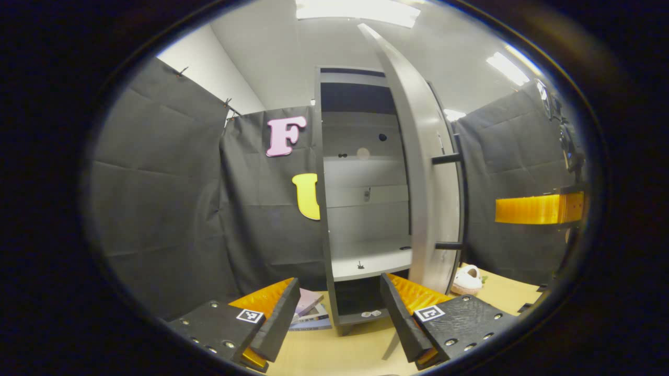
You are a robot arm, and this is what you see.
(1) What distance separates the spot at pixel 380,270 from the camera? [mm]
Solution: Close to 361 millimeters.
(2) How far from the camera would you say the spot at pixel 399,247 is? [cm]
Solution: The spot at pixel 399,247 sits about 52 centimeters away.
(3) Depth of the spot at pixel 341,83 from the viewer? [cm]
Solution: Somewhere near 41 centimeters.
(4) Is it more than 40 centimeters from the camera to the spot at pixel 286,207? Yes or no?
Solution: Yes
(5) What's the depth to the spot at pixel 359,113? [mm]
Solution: Estimated at 688 millimeters.
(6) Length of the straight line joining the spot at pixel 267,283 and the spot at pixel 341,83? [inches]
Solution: Around 46 inches.
